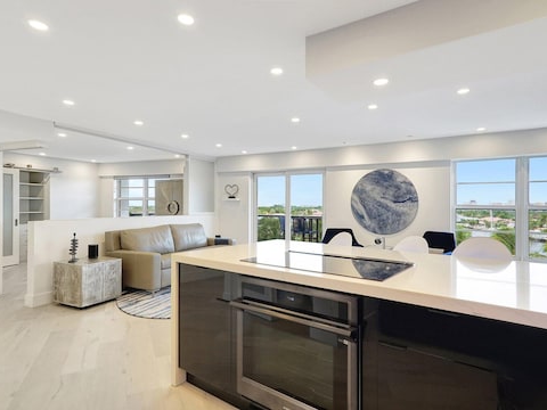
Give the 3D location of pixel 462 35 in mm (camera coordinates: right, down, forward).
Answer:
(974, -874, 1593)

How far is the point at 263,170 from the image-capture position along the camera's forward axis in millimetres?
6895

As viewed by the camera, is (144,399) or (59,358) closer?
(144,399)

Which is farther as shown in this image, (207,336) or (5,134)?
(5,134)

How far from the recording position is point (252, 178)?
7.20 meters

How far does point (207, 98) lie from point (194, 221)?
12.9ft

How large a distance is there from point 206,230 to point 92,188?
341 cm

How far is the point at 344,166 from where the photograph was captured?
5.97 m

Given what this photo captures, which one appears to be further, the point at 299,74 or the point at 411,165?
the point at 411,165

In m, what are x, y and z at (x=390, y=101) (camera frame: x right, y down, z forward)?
(1.26, -1.11, 3.35)

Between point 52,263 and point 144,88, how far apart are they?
281 centimetres

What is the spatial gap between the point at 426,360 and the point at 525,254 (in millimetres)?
4683

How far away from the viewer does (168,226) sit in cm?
570

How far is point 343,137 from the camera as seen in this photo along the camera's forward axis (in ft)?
16.8

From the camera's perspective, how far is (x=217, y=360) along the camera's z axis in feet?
6.54

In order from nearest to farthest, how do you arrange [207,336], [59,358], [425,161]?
[207,336] → [59,358] → [425,161]

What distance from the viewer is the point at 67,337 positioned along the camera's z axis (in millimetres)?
3064

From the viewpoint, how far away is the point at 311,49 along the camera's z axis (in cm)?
205

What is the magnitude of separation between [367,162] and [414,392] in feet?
15.8

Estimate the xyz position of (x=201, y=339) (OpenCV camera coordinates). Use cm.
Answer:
(-48, 90, 208)

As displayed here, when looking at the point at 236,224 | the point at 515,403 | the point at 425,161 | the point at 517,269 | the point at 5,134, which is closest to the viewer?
the point at 515,403

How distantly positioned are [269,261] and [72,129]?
159 inches

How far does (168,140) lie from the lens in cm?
556
